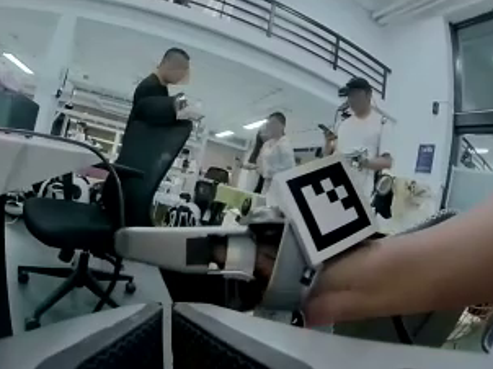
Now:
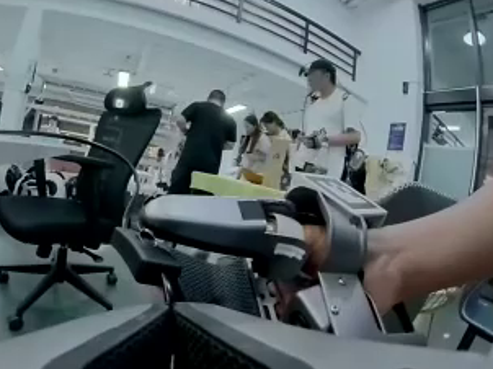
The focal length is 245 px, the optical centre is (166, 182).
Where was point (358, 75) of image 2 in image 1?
[387, 94]
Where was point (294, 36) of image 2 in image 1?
[324, 52]
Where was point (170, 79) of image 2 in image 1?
[199, 90]
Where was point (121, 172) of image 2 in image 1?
[149, 181]
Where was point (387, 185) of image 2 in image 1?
[414, 208]
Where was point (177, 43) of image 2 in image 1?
[206, 55]
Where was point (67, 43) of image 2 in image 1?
[98, 51]
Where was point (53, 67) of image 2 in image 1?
[83, 74]
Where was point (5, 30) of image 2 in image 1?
[39, 35]
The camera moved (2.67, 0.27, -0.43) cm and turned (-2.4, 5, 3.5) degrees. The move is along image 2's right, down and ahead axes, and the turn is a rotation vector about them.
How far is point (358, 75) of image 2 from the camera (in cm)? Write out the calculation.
Same point in image 1: (387, 94)
Lens distortion: too large to triangulate
Depth by eye ≈ 366.7 cm
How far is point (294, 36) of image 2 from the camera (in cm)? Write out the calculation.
Same point in image 1: (324, 52)
Lens distortion: too large to triangulate
Depth by eye ≈ 336.7 cm
